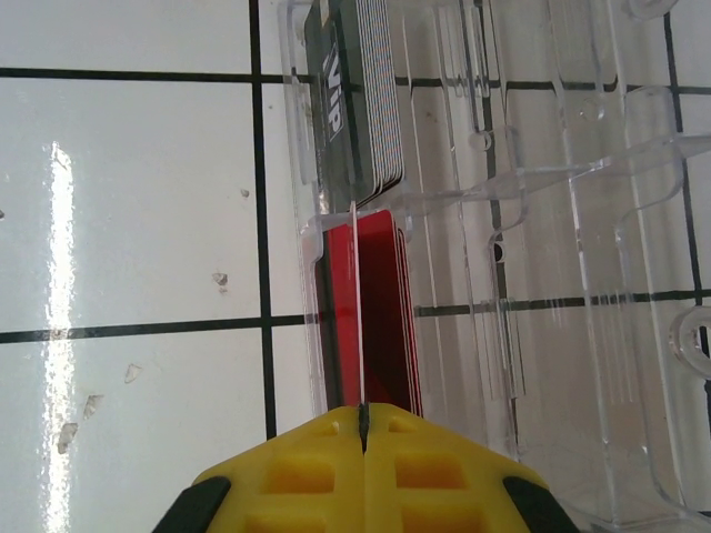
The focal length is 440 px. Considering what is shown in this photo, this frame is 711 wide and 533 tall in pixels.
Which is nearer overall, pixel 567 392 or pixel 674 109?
pixel 567 392

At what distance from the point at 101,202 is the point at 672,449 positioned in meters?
0.265

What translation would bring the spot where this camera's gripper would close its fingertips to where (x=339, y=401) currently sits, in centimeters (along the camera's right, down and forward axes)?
(-0.8, 1.2, 6.4)

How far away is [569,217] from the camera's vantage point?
0.647 ft

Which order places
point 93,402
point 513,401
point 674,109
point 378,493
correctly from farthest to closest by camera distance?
1. point 674,109
2. point 513,401
3. point 93,402
4. point 378,493

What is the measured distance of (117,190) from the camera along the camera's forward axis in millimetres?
167

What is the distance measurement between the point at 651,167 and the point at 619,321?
7.6cm

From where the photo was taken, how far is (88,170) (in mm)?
166

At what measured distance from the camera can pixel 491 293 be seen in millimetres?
188

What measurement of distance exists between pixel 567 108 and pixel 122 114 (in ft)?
0.631

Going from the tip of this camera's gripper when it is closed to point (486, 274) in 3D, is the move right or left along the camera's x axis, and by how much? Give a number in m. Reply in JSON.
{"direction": "right", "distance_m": 0.054}

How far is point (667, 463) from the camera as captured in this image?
7.69 inches

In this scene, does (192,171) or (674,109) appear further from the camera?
(674,109)

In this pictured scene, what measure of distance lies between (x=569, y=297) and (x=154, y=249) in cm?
17.5

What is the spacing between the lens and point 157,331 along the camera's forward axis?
0.165 meters

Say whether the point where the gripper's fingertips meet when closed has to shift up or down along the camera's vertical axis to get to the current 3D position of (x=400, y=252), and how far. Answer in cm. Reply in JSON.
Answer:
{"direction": "up", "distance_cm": 4.0}

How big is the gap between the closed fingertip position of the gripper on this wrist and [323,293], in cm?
7.7

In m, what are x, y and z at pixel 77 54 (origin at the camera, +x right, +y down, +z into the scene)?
(-0.108, -0.084, 0.169)

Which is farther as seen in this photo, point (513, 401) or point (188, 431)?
point (513, 401)

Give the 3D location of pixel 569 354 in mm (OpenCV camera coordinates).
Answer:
(94, 37, 192)

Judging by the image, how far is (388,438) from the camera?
0.249ft

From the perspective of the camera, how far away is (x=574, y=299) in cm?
19.5

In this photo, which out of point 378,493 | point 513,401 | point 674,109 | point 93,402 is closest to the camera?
point 378,493

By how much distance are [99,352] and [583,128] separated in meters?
0.227

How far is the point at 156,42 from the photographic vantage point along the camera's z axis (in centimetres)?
17.4

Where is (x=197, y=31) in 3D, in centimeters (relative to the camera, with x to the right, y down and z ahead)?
(-6.4, -9.8, 17.7)

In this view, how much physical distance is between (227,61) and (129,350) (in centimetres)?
12.1
